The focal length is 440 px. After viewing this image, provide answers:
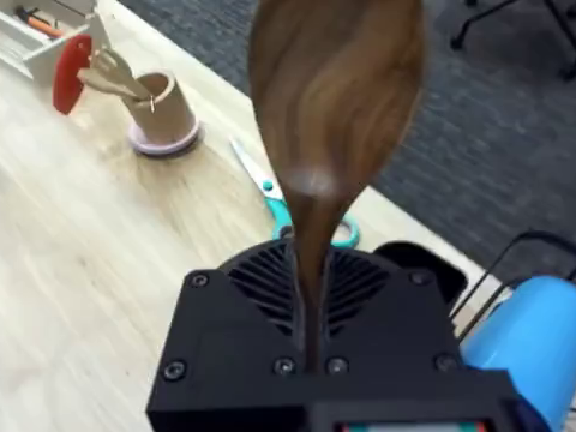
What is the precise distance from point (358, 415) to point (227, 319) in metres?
0.05

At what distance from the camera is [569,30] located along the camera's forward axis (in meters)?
1.82

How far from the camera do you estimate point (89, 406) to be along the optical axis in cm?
33.7

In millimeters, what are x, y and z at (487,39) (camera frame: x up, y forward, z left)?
(878, 2120, -989)

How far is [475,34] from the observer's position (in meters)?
2.15

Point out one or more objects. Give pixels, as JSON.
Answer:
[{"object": "darker reddish-brown spoon", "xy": [331, 108]}]

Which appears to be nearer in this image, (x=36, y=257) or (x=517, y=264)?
(x=36, y=257)

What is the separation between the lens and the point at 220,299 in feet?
0.47

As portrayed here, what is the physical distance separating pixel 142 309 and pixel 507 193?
1.48 meters

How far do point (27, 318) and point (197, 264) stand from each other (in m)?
0.15

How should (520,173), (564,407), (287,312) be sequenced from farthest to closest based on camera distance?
1. (520,173)
2. (564,407)
3. (287,312)

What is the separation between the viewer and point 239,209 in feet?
1.45

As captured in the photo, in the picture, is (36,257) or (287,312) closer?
(287,312)

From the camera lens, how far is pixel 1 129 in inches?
20.78

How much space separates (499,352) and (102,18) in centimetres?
68.4

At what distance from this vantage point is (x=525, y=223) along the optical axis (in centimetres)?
145.4

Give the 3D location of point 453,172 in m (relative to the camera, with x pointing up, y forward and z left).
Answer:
(0.163, 1.607, -0.614)

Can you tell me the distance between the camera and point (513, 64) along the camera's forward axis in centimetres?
198.5
